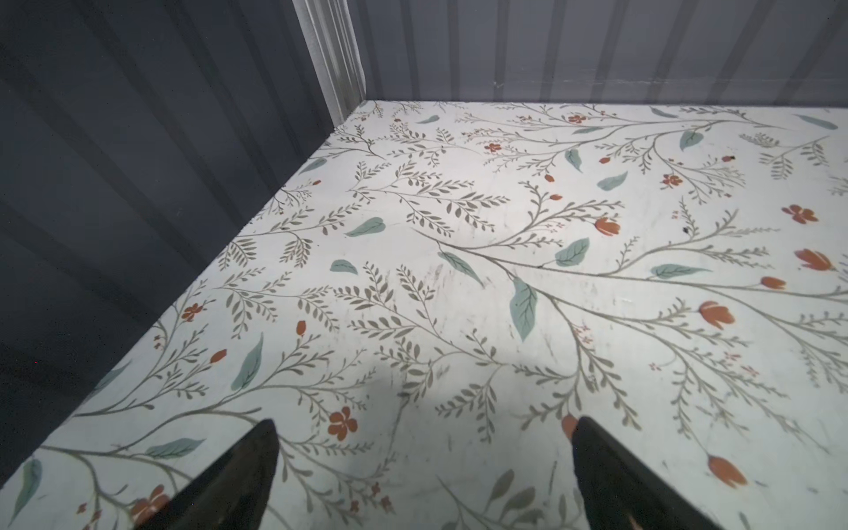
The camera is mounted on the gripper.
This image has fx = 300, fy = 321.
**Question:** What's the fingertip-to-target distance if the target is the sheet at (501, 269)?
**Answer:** 4.8 inches

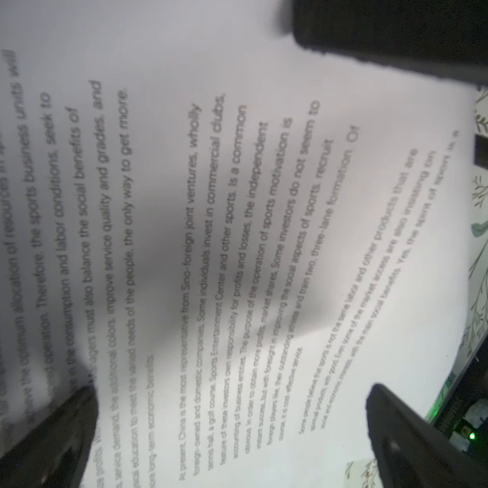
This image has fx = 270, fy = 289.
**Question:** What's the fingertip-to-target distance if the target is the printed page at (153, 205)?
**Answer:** 2.6 inches

